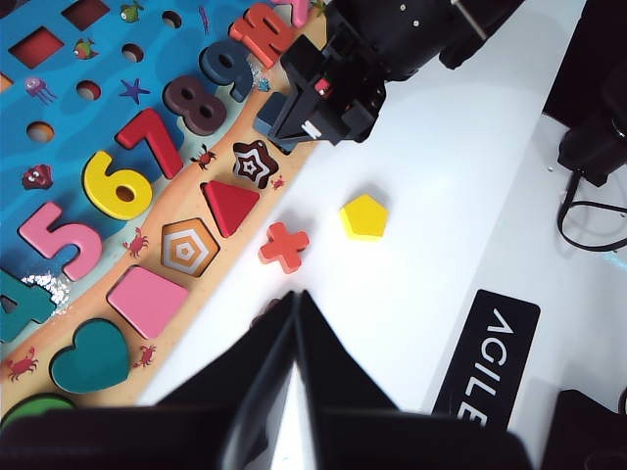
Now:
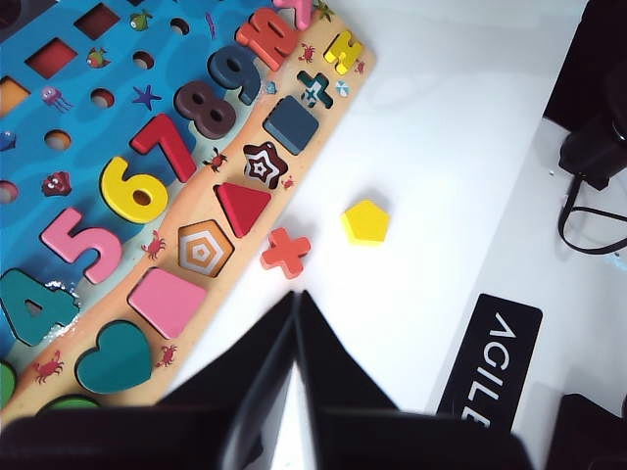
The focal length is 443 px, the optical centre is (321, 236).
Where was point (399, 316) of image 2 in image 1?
[396, 311]
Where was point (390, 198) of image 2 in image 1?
[389, 193]
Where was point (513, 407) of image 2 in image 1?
[511, 403]
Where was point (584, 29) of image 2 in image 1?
[583, 27]
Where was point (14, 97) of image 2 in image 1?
out of view
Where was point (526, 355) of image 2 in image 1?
[524, 351]
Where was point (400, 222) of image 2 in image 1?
[398, 217]
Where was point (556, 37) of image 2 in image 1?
[557, 33]
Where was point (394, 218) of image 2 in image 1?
[392, 214]
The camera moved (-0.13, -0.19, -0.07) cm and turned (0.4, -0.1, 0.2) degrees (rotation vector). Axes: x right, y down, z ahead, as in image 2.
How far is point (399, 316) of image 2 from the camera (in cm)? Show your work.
In image 1: (396, 311)
Lens distortion: small
Without the rotation = (396, 311) rotated by (-0.4, 0.1, -0.2) degrees = (397, 314)
Disparity in x = 397 − 399 = -2 px, too small to triangulate
Depth by eye ≈ 34.9 cm
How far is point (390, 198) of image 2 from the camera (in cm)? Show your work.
In image 1: (389, 193)
Lens distortion: small
Without the rotation = (389, 193) rotated by (-0.4, 0.1, -0.2) degrees = (390, 196)
Disparity in y = 196 − 198 = -2 px, too small to triangulate
Depth by eye ≈ 38.3 cm
